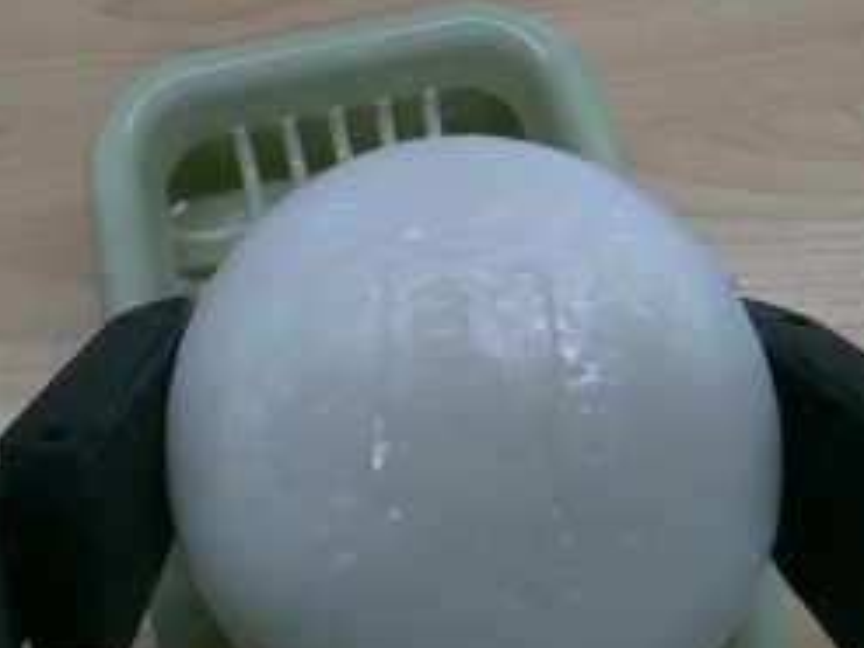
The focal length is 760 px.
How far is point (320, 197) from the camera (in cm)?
8.2
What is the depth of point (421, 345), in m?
0.071
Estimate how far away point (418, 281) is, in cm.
7.3
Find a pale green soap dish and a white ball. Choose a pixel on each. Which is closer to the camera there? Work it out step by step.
Pale green soap dish: pixel (253, 113), depth ~ 13.3 cm
White ball: pixel (477, 467), depth ~ 6.8 cm
Comparison: 6.8 < 13.3
Closer to the camera: white ball
